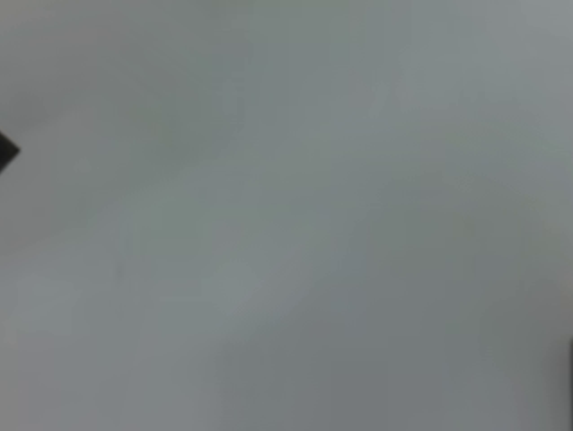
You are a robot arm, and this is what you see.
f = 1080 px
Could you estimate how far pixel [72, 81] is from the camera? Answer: About 19.8 centimeters.
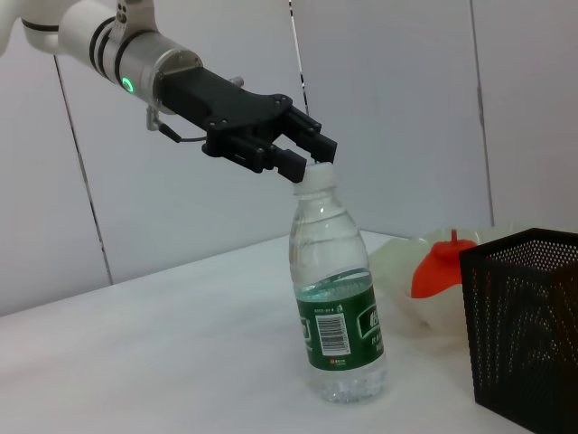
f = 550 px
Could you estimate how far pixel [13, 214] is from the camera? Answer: About 81.2 centimeters.
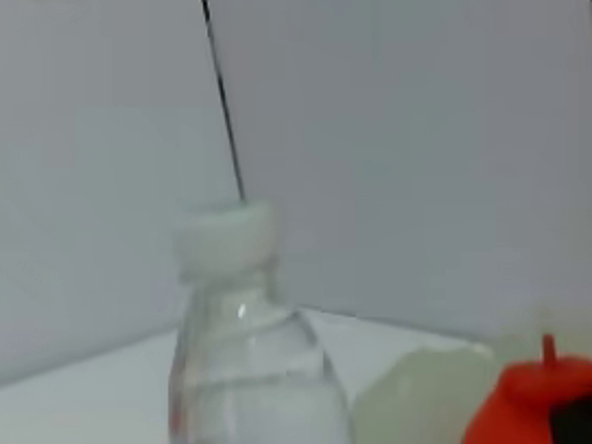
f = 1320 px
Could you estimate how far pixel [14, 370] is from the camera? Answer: About 97.3 centimeters.
